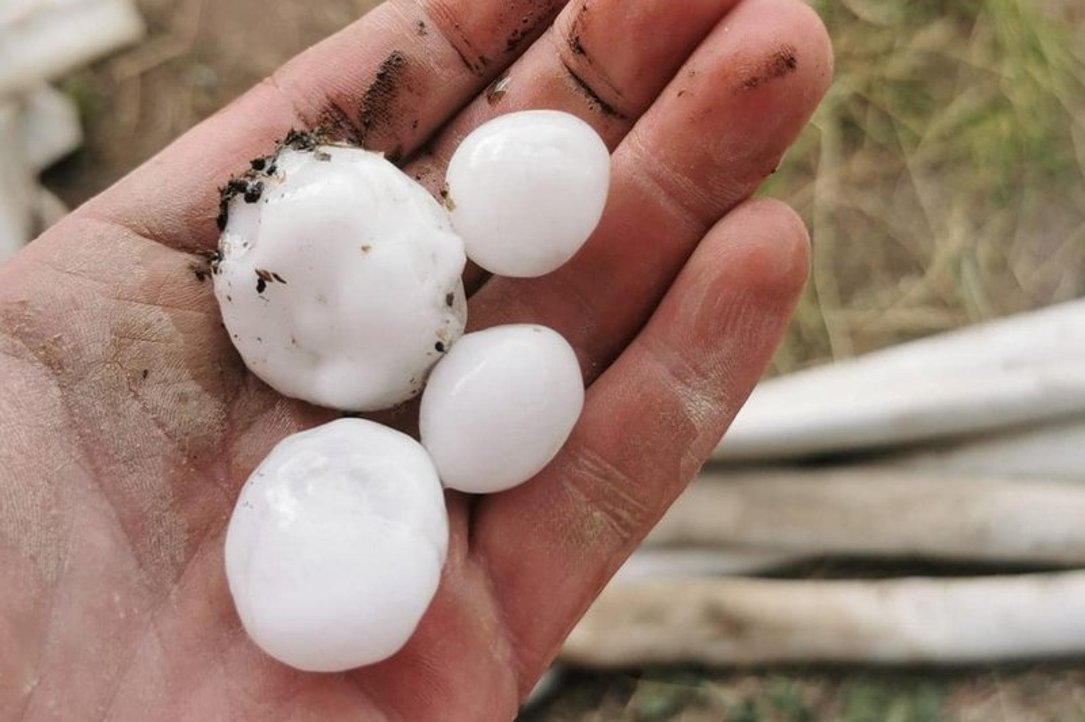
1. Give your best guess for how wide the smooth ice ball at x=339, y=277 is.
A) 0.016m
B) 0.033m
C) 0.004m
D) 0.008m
B)
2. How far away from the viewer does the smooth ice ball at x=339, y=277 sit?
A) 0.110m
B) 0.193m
B)
